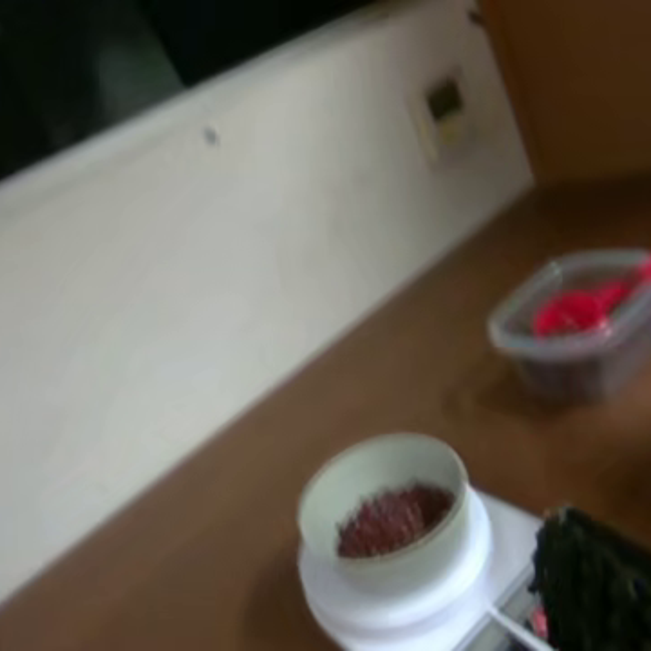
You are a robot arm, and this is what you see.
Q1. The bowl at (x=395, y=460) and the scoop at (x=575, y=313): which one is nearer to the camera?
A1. the bowl

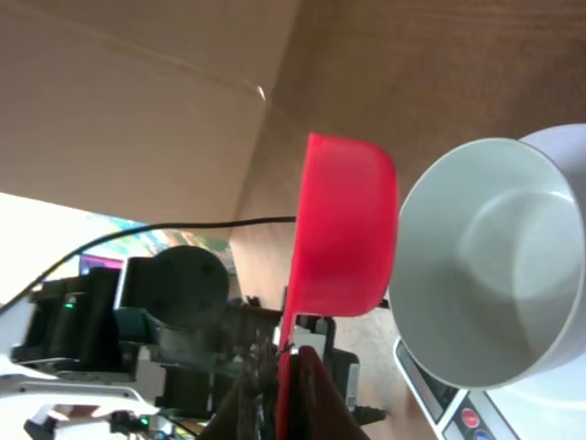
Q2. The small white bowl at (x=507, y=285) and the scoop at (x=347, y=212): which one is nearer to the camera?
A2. the scoop

